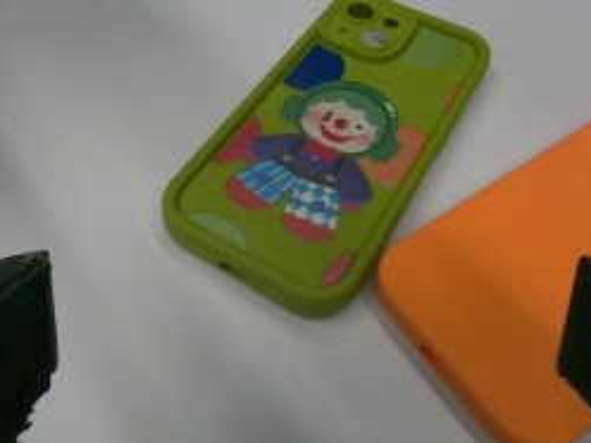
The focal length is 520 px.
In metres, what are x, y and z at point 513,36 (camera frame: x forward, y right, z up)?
(0.251, 0.102, 0.086)

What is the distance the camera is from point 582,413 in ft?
0.490

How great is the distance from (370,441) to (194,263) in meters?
0.081

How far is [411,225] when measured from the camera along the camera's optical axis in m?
0.192

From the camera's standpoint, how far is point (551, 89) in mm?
233

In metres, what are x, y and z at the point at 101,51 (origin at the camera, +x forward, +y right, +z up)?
(0.237, -0.091, 0.080)

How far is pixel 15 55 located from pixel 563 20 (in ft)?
0.858

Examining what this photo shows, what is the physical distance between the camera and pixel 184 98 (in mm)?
222

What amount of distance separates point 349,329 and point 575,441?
2.79 inches

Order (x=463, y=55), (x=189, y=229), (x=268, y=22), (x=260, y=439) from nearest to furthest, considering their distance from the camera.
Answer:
(x=260, y=439) → (x=189, y=229) → (x=463, y=55) → (x=268, y=22)

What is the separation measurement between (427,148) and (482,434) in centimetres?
9.8

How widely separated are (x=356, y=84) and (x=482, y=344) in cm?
11.3

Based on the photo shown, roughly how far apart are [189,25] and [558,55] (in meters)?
0.172

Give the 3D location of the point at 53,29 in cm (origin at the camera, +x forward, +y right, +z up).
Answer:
(24.5, -11.8, 9.4)

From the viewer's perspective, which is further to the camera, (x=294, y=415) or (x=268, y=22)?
(x=268, y=22)

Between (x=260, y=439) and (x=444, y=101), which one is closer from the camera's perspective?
(x=260, y=439)

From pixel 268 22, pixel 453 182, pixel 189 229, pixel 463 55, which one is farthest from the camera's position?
pixel 268 22

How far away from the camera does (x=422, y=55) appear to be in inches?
8.91

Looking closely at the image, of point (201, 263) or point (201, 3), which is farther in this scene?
point (201, 3)

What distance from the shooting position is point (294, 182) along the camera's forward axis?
0.187 meters

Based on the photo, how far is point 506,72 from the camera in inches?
9.36

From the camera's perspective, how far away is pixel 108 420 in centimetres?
15.0

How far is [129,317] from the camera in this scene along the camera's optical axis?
0.167 metres
